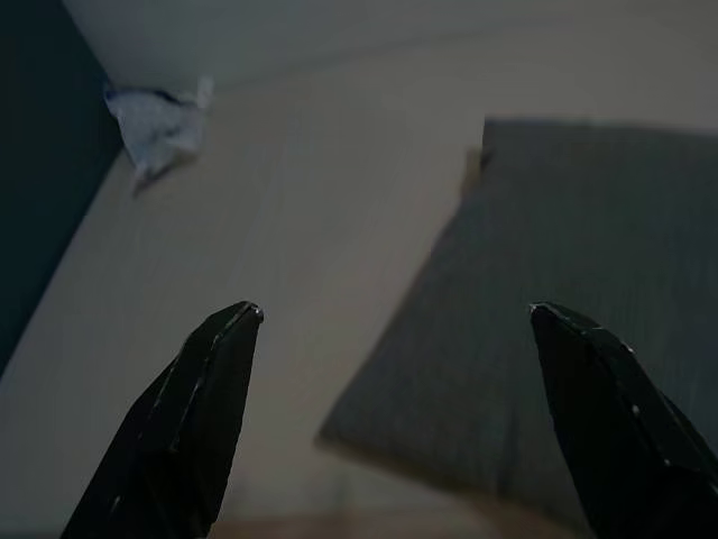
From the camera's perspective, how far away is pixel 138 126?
2.719ft

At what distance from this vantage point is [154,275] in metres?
0.62

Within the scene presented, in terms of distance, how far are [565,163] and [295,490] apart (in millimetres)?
377

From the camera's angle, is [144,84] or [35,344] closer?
[35,344]

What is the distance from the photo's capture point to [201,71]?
89.0cm

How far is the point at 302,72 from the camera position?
0.89 meters

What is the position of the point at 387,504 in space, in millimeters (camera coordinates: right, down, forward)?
(20, 193, 369)

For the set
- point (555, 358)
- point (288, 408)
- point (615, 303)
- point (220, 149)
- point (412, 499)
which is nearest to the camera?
point (555, 358)

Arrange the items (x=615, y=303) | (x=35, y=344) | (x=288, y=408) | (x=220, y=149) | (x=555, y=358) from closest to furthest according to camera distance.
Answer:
(x=555, y=358) < (x=615, y=303) < (x=288, y=408) < (x=35, y=344) < (x=220, y=149)

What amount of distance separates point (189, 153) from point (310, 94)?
240 mm

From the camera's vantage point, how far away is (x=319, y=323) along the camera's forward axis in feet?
1.61

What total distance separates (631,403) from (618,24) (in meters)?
1.00

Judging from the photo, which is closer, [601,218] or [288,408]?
[601,218]

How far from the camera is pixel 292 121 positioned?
0.79 m

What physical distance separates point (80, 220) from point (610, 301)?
787 millimetres

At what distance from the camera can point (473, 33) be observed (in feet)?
2.88

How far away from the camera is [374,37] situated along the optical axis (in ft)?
2.85

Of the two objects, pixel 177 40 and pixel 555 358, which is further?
pixel 177 40

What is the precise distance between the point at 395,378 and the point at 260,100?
684 mm

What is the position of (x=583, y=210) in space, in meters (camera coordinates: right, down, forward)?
(0.175, -0.045, 0.359)

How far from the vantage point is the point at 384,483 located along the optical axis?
37.5cm

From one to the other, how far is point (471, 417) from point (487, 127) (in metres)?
0.35

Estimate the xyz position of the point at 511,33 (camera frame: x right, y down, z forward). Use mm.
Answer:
(283, -447, 863)
